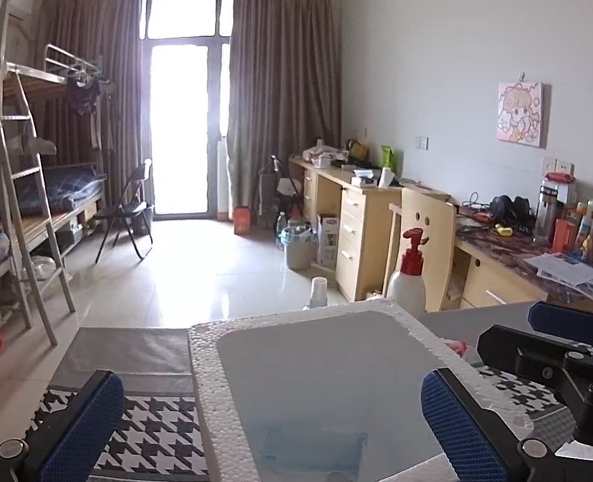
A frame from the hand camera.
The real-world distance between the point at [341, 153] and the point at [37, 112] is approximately 3.24 m.
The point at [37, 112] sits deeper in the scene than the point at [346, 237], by 0.75 m.
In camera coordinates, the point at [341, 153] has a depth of 3.09 m.
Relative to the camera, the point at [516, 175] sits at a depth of 1.48 m.
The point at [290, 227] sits 2.83 m from the camera.
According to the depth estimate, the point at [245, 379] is 0.26 m from the camera.
